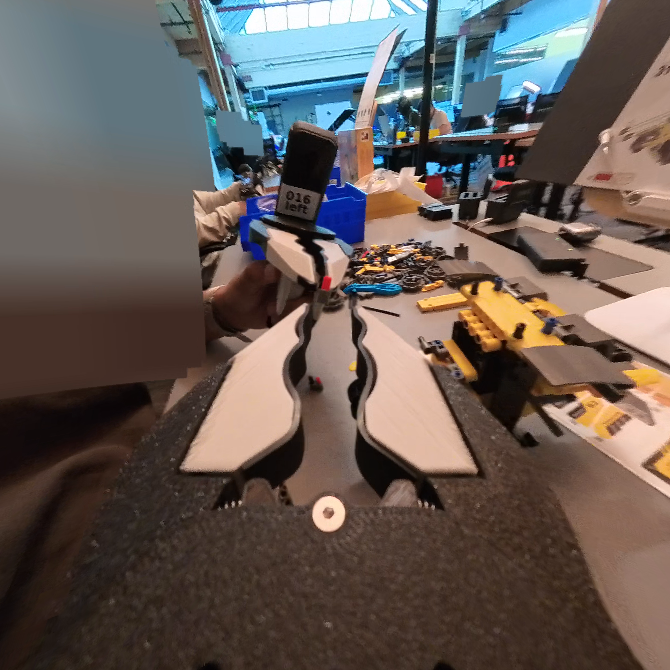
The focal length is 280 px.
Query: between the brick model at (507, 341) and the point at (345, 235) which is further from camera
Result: the point at (345, 235)
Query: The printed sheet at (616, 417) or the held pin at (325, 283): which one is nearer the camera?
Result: the held pin
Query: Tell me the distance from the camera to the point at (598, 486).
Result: 19.6 centimetres
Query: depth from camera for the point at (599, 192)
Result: 29.3 centimetres
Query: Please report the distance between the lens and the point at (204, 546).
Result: 4.7 centimetres
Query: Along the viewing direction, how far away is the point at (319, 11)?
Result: 489.8 centimetres
